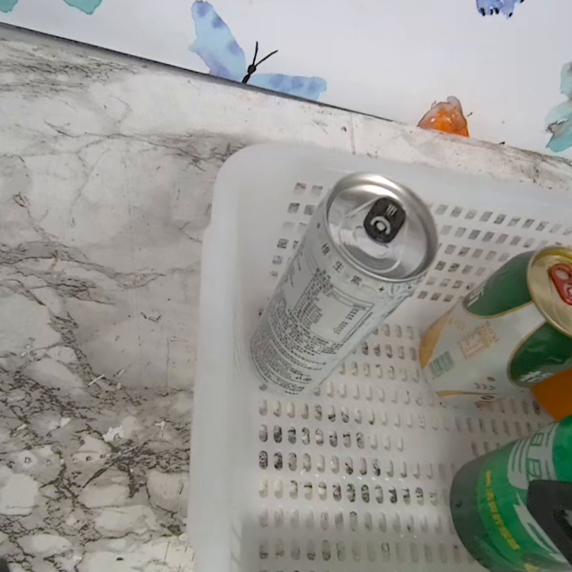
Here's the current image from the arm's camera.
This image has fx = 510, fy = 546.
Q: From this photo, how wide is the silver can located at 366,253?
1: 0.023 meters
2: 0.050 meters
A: 2
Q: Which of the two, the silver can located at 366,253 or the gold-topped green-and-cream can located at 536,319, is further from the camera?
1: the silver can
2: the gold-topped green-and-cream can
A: 2
